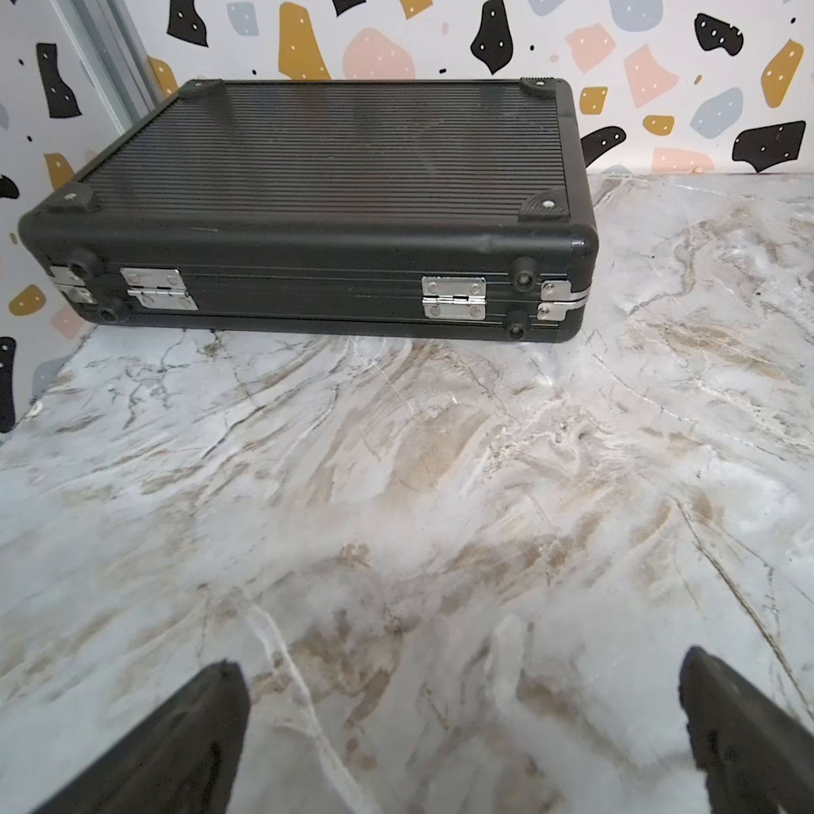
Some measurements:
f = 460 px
Is the black case at (316, 207) left or right of the robot hand? -> Left.
Compute the up-down displacement of the black case at (316, 207) from the gripper's pointing axis in the gripper's own frame. -> Up by 7.5 cm.
The black case at (316, 207): how far in front of the fingers, along the direction the hand points? -> About 19.0 cm.
